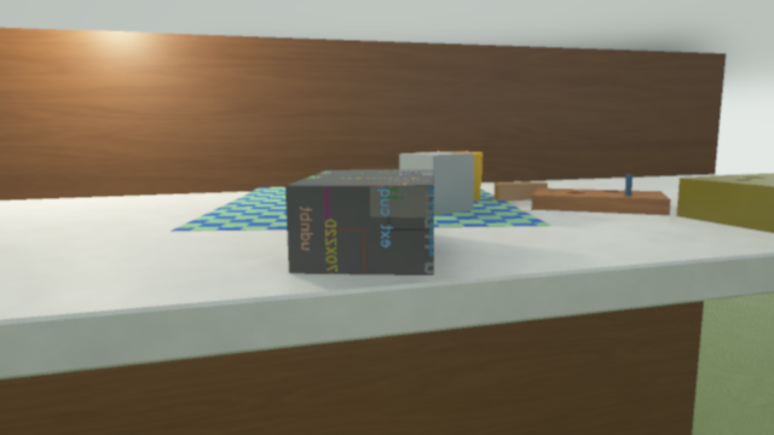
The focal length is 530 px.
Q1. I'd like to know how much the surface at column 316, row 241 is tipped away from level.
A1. 90 degrees

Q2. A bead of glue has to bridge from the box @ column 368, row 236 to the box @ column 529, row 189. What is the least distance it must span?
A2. 22.3 cm

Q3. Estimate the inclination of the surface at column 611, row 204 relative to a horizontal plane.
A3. 90 degrees

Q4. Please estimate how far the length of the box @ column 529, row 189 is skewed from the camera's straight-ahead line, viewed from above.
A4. 81 degrees

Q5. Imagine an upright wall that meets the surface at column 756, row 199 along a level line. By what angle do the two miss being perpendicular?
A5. 90 degrees

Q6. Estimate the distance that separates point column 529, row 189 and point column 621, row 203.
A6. 12.5 cm

